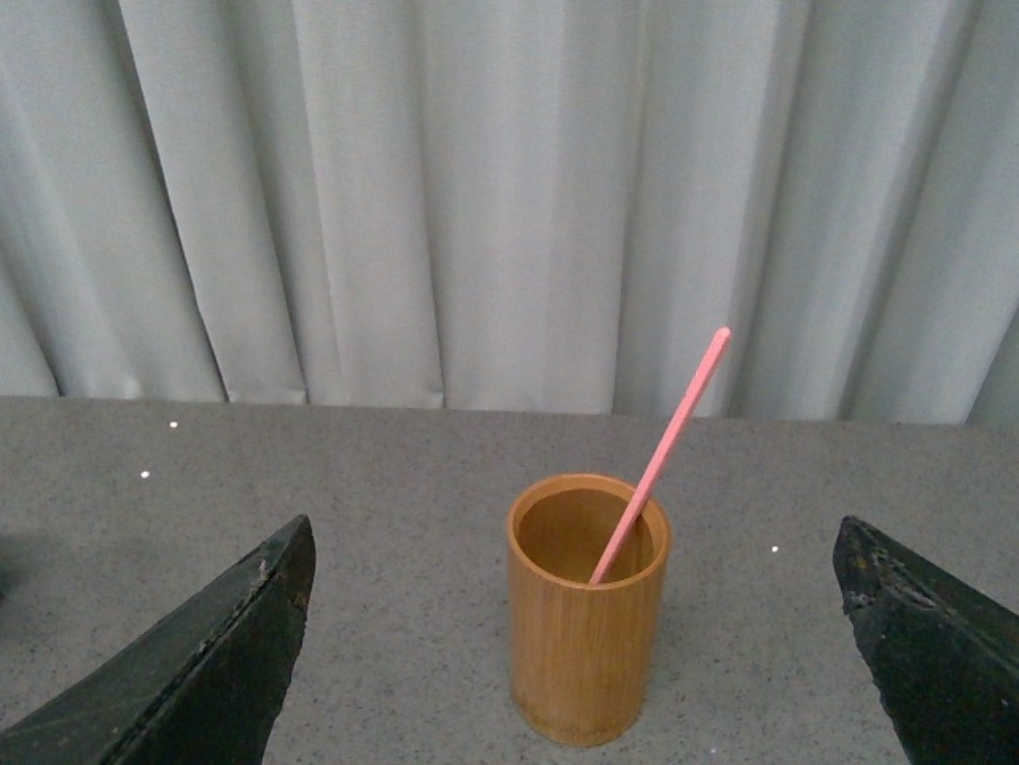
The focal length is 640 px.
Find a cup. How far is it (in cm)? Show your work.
Position in the image: (581, 638)
Edges: (510, 609), (658, 609)
Size in the image = 658 - 510 = 148 px
Physical size ≈ 7.4 cm
Depth = focal length · physical size / size in the image = 640 · 7.4 / 148 = 32.0 cm
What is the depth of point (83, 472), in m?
0.56
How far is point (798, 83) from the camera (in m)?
0.52
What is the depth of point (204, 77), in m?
0.48
